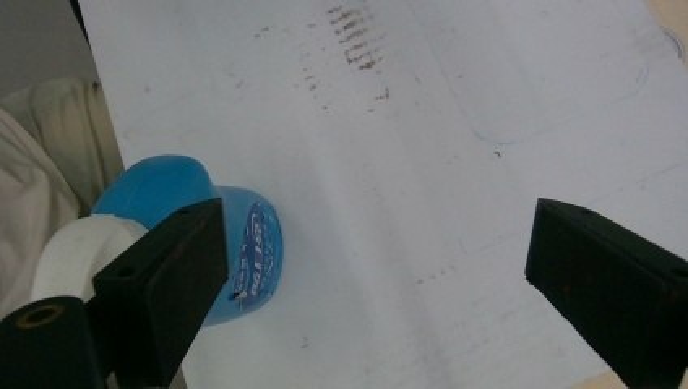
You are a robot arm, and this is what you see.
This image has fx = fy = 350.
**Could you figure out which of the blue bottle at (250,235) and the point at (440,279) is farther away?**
The point at (440,279).

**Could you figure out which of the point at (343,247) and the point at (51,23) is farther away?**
The point at (51,23).

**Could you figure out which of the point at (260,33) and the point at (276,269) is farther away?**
The point at (260,33).

